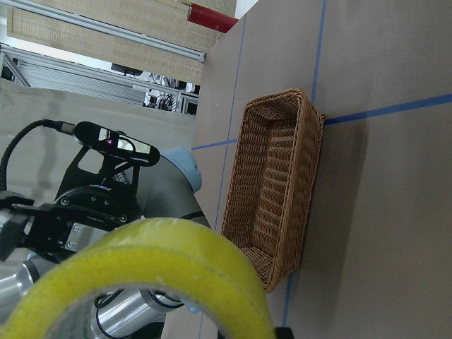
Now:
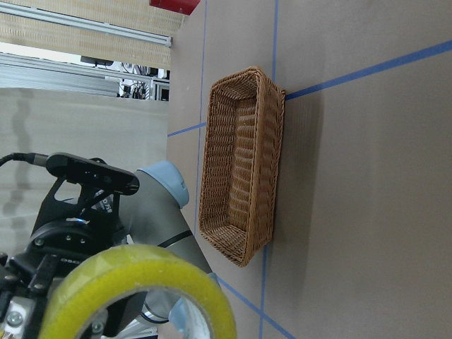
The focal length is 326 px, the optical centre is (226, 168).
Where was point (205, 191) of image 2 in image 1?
[230, 209]
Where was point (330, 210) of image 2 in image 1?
[368, 244]
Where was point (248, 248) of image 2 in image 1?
[275, 274]
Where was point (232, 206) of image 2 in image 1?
[257, 228]
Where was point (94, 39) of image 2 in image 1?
[129, 49]
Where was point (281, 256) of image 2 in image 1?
[307, 286]
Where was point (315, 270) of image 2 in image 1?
[346, 306]
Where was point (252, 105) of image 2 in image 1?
[287, 127]
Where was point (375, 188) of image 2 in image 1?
[423, 227]
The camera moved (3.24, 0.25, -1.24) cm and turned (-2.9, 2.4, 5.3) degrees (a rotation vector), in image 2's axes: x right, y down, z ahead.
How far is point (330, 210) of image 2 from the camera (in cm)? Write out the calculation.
Match in image 1: (368, 244)
Lens distortion: small
Corrected for the turn = (368, 244) rotated by (2.9, -2.4, -5.3) degrees = (356, 213)
Shift in x = 356 - 330 = 26 px
Pixels from centre = 356 - 226 = 130 px
Depth = (focal length * move right - pixels from centre * move ahead) / shift = (326 * 3.24 - 130 * (-1.24)) / 26 = (1056.24 - (-161.2)) / 26 = 1217.44 / 26 = 46.8 cm
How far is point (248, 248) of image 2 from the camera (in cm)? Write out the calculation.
Match in image 1: (275, 274)
Lens distortion: small
Corrected for the turn = (275, 274) rotated by (2.9, -2.4, -5.3) degrees = (269, 251)
Shift in x = 269 - 248 = 21 px
Pixels from centre = 269 - 226 = 43 px
Depth = (focal length * move right - pixels from centre * move ahead) / shift = (326 * 3.24 - 43 * (-1.24)) / 21 = (1056.24 - (-53.32)) / 21 = 1109.56 / 21 = 52.8 cm
